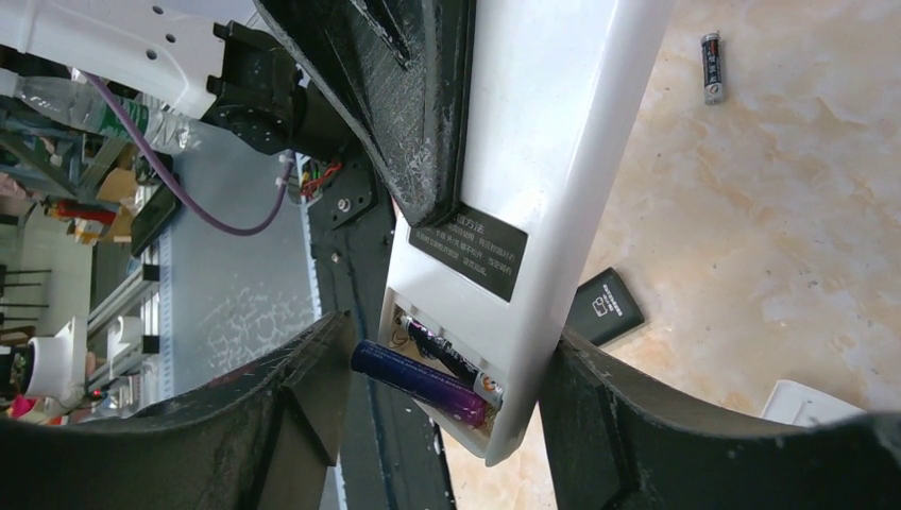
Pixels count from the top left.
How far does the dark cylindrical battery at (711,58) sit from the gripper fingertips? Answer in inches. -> About 9.6 in
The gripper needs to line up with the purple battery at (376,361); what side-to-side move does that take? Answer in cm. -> Left by 1.8 cm
